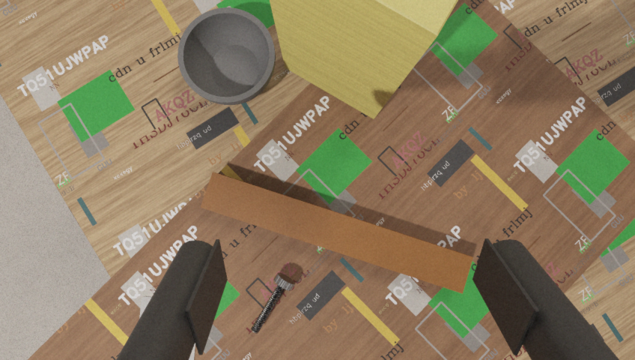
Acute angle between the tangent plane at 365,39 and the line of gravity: 0 degrees
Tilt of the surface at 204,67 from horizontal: 45 degrees
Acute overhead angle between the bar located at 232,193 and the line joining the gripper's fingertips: 18 degrees
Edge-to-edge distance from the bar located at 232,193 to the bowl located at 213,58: 6.1 cm
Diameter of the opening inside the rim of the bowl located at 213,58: 7.5 cm
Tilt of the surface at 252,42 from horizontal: 49 degrees
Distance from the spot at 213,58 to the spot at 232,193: 13.3 cm
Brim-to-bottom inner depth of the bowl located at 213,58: 3.0 cm
